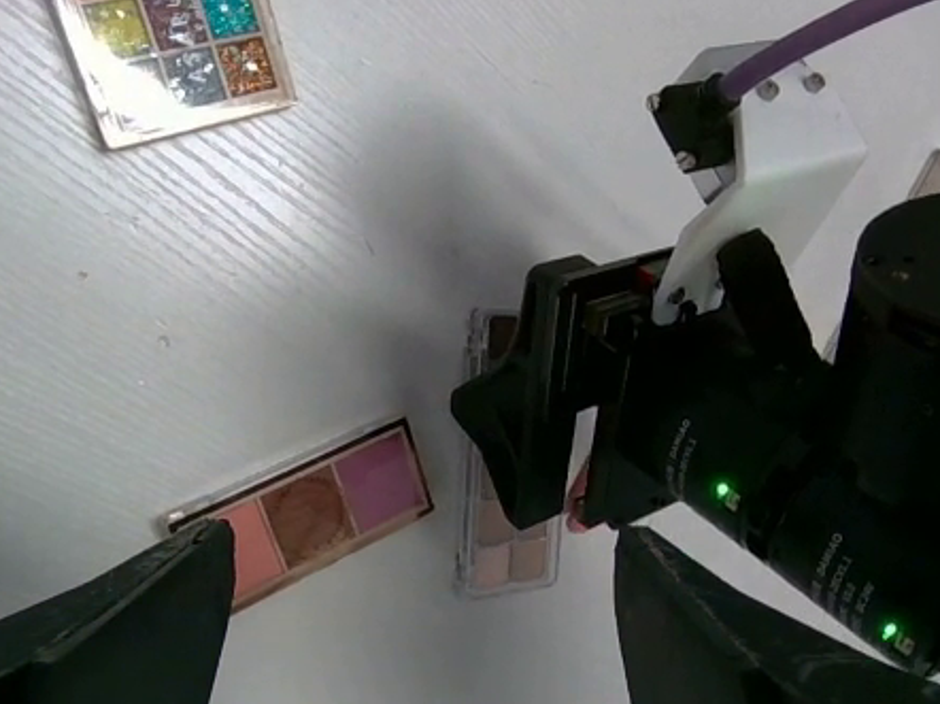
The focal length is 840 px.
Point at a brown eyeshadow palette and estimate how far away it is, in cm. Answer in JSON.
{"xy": [322, 507], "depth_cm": 33.6}
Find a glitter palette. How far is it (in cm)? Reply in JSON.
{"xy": [160, 7], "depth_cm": 27.7}
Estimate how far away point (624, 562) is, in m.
0.139
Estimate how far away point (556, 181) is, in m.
0.369
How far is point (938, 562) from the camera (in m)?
0.193
